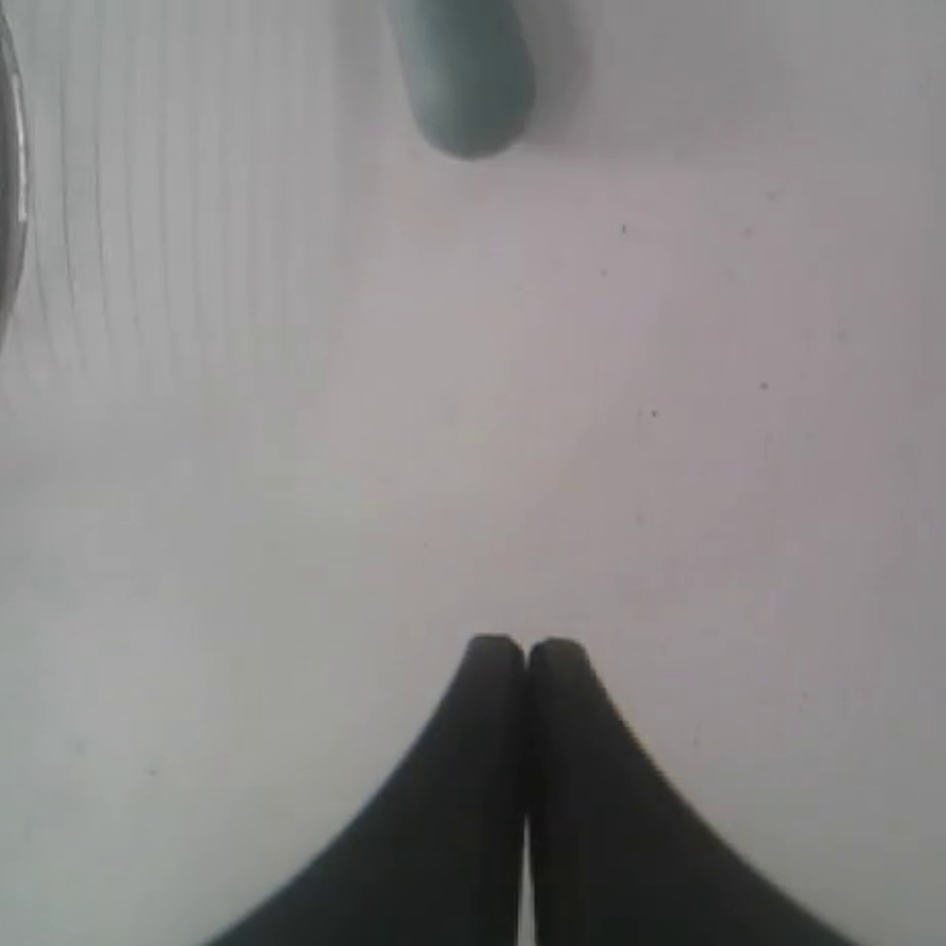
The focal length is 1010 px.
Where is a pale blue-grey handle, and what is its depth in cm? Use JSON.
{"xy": [467, 62], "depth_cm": 18.8}
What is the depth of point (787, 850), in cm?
22.8
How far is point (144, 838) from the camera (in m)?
0.252
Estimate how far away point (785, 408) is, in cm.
20.9
